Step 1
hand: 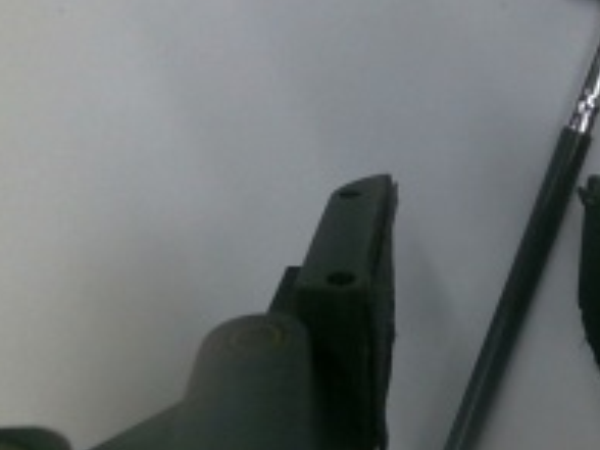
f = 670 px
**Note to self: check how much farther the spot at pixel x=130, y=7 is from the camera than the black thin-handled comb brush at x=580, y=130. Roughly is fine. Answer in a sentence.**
The camera's distance to the spot at pixel x=130, y=7 is greater than its distance to the black thin-handled comb brush at x=580, y=130 by 3 cm.

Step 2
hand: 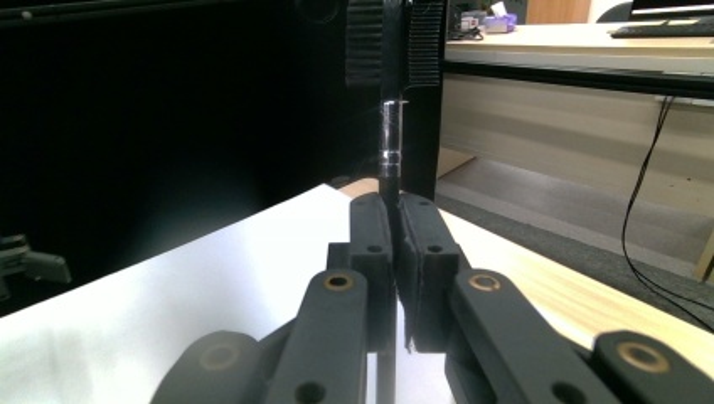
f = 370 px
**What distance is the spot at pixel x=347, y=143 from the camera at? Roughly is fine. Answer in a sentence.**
As far as I can tell, the spot at pixel x=347, y=143 is 119 cm from the camera.

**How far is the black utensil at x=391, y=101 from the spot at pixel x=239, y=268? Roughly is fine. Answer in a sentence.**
The black utensil at x=391, y=101 and the spot at pixel x=239, y=268 sit about 44 cm from each other.

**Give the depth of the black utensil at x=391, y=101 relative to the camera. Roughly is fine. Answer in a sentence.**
Seen from the camera, the black utensil at x=391, y=101 lies at a depth of 10 cm.

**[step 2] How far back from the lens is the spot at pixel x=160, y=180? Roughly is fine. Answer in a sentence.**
Seen from the camera, the spot at pixel x=160, y=180 lies at a depth of 88 cm.

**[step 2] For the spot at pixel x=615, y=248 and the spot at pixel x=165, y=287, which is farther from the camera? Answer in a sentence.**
Comparing how far the spot at pixel x=615, y=248 and the spot at pixel x=165, y=287 are from the camera, the farther is the spot at pixel x=615, y=248.

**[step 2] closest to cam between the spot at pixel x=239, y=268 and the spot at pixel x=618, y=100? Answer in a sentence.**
Comparing how far the spot at pixel x=239, y=268 and the spot at pixel x=618, y=100 are from the camera, the nearer is the spot at pixel x=239, y=268.

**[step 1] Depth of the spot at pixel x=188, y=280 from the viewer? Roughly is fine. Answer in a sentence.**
The spot at pixel x=188, y=280 lies at roughly 15 cm from the camera.

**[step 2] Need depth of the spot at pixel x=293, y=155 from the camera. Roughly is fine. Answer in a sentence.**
Measured from the camera, the spot at pixel x=293, y=155 is 109 cm away.

